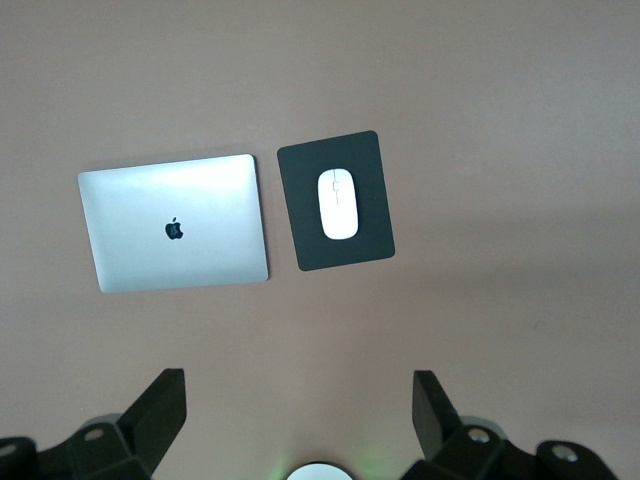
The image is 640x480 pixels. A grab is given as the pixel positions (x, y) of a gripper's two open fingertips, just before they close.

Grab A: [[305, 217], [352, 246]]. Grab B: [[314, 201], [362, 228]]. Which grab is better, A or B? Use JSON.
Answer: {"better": "B", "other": "slips"}

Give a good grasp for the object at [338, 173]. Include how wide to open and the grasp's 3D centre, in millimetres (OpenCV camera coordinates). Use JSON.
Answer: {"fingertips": [[314, 206], [362, 200]], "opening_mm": 79, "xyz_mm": [24, -66, 634]}

